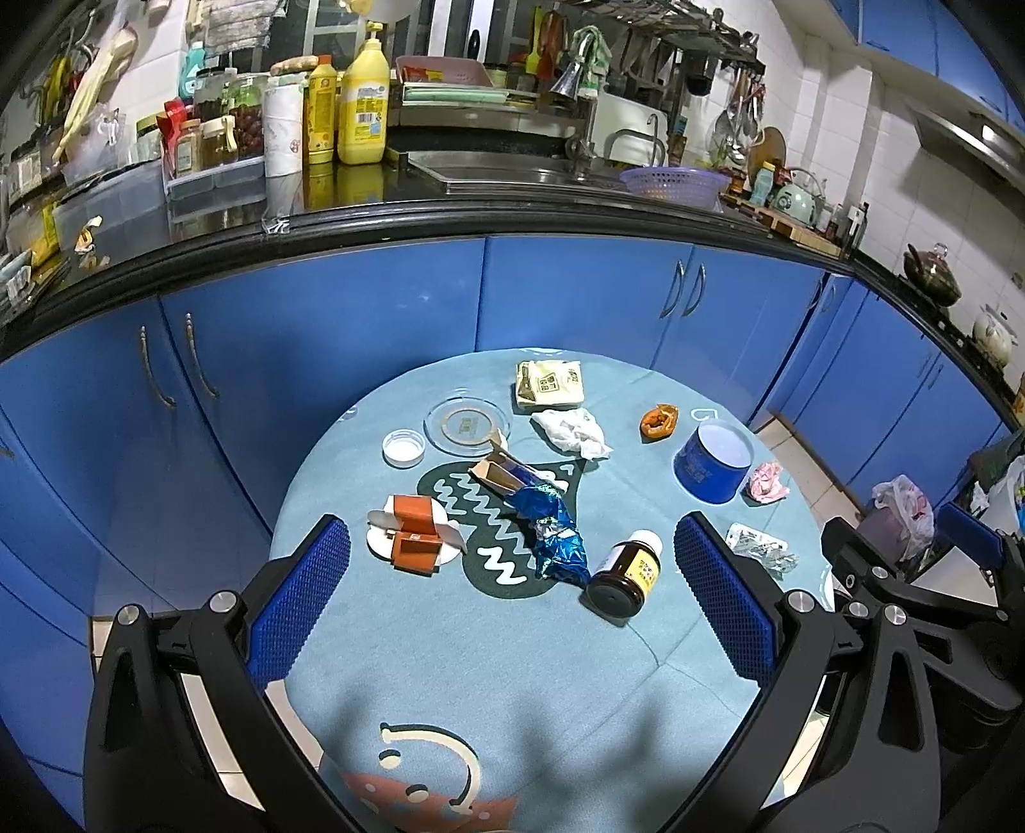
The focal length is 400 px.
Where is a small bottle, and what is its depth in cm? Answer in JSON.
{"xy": [617, 591], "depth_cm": 24.8}
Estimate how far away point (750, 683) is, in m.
0.218
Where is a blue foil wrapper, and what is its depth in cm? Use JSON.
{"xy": [560, 556], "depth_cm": 27.7}
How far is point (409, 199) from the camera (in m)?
0.366
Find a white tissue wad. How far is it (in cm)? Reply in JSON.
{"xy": [574, 432], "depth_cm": 38.0}
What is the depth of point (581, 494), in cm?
35.5
